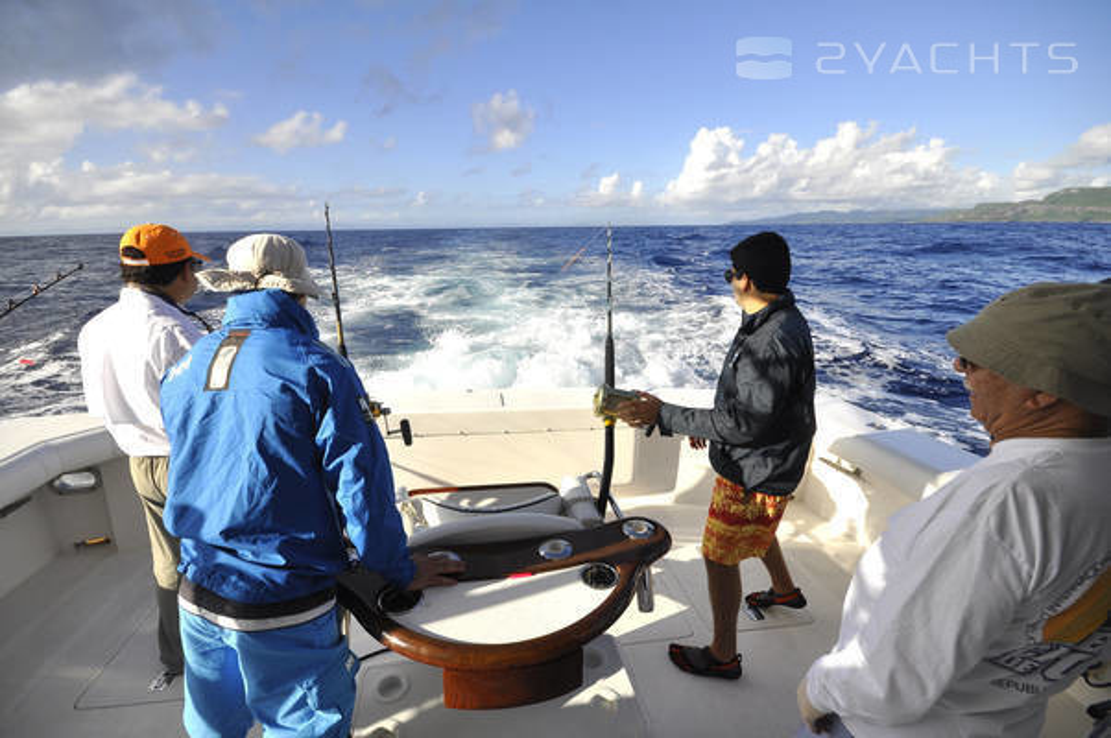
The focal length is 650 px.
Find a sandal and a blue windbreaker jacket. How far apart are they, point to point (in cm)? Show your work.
Sandal: at (704, 661), depth ≈ 249.6 cm
Blue windbreaker jacket: at (274, 460), depth ≈ 152.7 cm
Gap across the image ≈ 154.1 cm
Depth gap = 249.6 - 152.7 = 96.9 cm
Distance = sqrt(gap across the image^2 + depth gap^2) = sqrt(154.1^2 + 96.9^2) = 182.0 cm
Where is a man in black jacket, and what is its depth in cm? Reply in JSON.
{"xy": [746, 443], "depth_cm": 217.3}
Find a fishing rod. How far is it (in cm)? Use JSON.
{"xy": [609, 380], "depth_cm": 272.5}
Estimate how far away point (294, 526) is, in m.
1.582
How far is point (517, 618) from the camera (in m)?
1.668
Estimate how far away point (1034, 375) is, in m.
1.100
